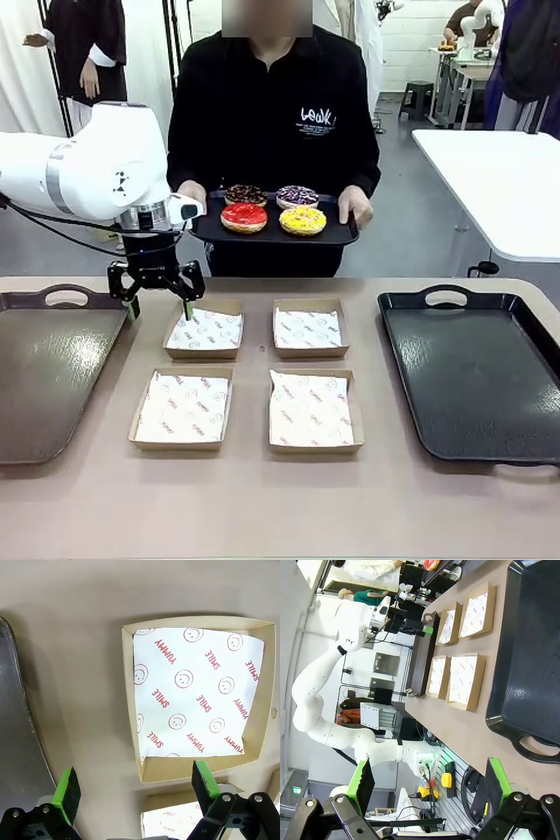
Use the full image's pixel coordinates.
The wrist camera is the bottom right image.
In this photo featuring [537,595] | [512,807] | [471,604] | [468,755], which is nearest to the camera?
[512,807]

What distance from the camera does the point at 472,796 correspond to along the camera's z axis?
0.68 m

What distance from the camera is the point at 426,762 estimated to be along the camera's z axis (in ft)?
3.32

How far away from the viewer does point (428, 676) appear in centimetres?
89.1

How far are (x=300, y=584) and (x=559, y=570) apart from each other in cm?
395.7

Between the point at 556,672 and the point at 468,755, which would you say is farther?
the point at 468,755

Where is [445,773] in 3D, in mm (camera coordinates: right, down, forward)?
(110, 313, 863)

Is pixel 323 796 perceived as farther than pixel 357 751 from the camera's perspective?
Yes

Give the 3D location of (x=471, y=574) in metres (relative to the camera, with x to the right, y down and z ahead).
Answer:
(0.176, -0.433, 0.628)

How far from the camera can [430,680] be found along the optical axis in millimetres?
814

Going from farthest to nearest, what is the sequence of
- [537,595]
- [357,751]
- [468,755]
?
[357,751] → [468,755] → [537,595]

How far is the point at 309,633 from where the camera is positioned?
3834 millimetres

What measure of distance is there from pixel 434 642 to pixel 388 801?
15.098ft

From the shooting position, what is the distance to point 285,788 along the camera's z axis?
3.60 meters

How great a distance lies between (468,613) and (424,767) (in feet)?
2.41

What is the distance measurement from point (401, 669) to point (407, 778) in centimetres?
225.1

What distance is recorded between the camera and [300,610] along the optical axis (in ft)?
10.97

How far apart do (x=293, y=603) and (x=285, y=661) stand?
1.05m

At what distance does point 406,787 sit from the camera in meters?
3.90

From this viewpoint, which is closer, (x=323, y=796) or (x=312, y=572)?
(x=312, y=572)

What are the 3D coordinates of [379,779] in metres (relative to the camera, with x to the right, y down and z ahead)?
(-0.898, 1.758, 4.441)

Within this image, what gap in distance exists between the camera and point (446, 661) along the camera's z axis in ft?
2.22

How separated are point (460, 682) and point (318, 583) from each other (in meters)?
4.64
